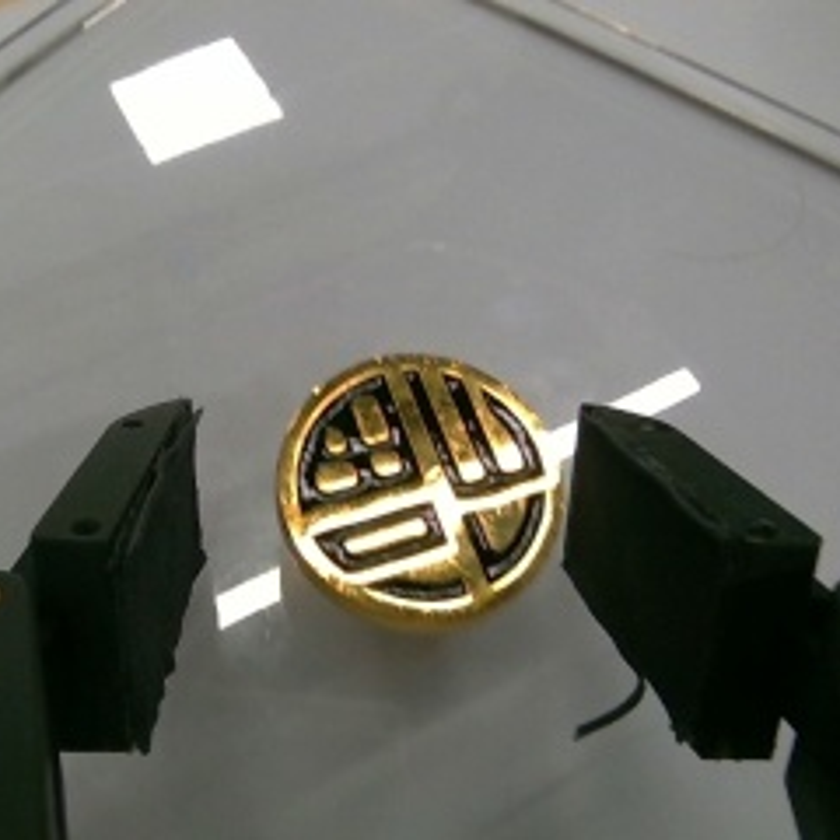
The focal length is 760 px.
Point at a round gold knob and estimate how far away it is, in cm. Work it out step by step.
Position in the image: (421, 481)
Opposite edges: (289, 437), (549, 541)
Size in pixels = √((549 − 289)² + (541 − 437)²) = 280 px
Actual size ≈ 3.2 cm
Distance = focal length × actual size / size in pixels = 760 × 3.2 / 280 = 8.7 cm
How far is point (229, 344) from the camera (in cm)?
14.0
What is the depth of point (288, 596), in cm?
12.1
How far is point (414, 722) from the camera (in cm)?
11.3
